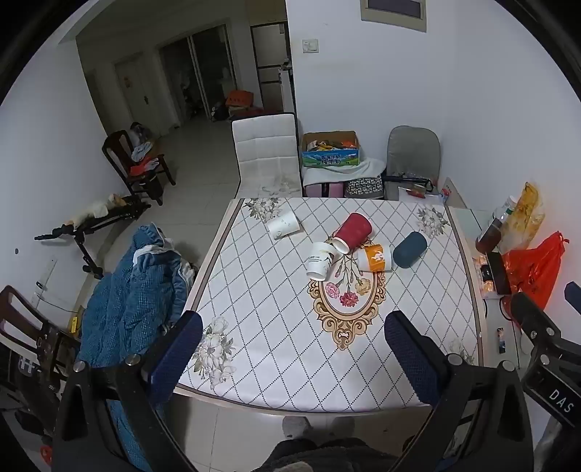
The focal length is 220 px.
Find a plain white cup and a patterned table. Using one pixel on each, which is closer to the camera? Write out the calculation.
Plain white cup: at (284, 224), depth: about 69.2 cm
Patterned table: at (275, 345), depth: about 51.5 cm
Depths: 51.5 < 69.2
Closer to the camera: patterned table
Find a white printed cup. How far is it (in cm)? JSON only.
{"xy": [319, 261], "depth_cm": 59.0}
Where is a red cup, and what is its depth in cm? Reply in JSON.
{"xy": [354, 230], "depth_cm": 63.3}
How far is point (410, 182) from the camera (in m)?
1.281
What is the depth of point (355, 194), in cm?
131.2
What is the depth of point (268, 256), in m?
0.685
